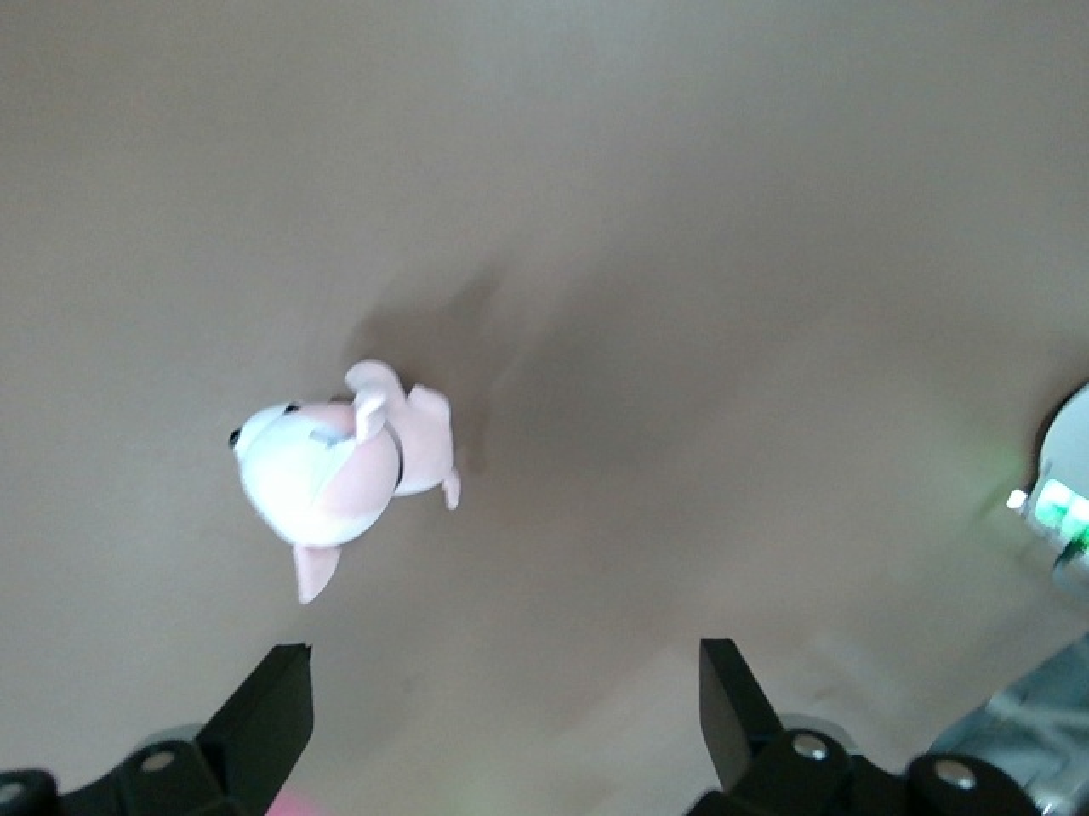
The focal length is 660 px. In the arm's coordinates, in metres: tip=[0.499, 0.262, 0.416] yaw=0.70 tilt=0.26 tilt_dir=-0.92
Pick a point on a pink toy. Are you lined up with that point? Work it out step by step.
Pink toy: at (324, 466)
Where the gripper would land: (536, 296)
Offset right in the picture ≈ -0.138 m
Offset up in the picture ≈ -0.076 m
Picture right, in the arm's axes = (cos(yaw), sin(yaw)) = (cos(0.70), sin(0.70)) = (0.765, 0.644)
Picture up, in the arm's axes = (-sin(yaw), cos(yaw)) = (-0.644, 0.765)
Move = offset right × picture right + offset up × picture up = -0.138 × (0.765, 0.644) + (-0.076) × (-0.644, 0.765) = (-0.057, -0.147) m
New position = tip + move = (0.499, 0.262) + (-0.057, -0.147) = (0.442, 0.115) m
Distance to move = √((-0.057)² + (-0.147)²) = 0.158 m
Lined up (within 0.02 m)? 0.158 ≥ 0.02, so no
